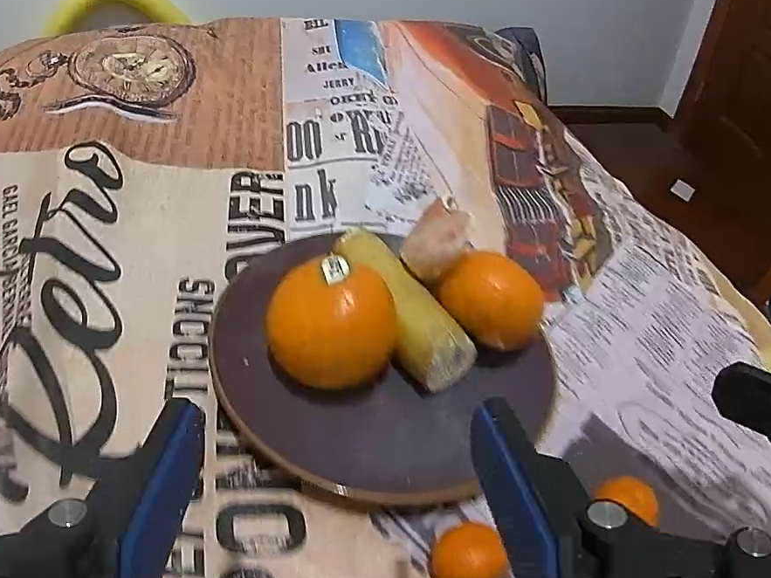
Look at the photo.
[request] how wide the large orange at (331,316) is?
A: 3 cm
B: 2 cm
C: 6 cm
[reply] C
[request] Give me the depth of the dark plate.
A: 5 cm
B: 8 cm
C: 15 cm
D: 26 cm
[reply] D
